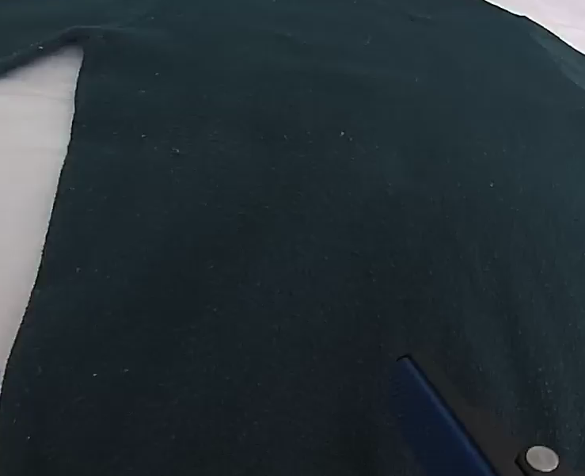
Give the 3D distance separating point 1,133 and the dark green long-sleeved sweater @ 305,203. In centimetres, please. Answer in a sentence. Measured in 3D, the distance from point 1,133 to the dark green long-sleeved sweater @ 305,203 is 20.7 cm.
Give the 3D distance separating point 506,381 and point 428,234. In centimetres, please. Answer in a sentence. Measured in 3D, the distance from point 506,381 to point 428,234 is 9.5 cm.
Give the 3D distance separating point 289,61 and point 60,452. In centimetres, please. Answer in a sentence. Measured in 3D, the distance from point 289,61 to point 60,452 is 30.0 cm.
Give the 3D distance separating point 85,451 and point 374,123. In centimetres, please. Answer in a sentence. Measured in 3D, the distance from point 85,451 to point 374,123 is 26.6 cm.
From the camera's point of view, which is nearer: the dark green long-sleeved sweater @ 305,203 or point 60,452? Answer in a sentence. Depth-wise, of the dark green long-sleeved sweater @ 305,203 and point 60,452, the nearer is point 60,452.
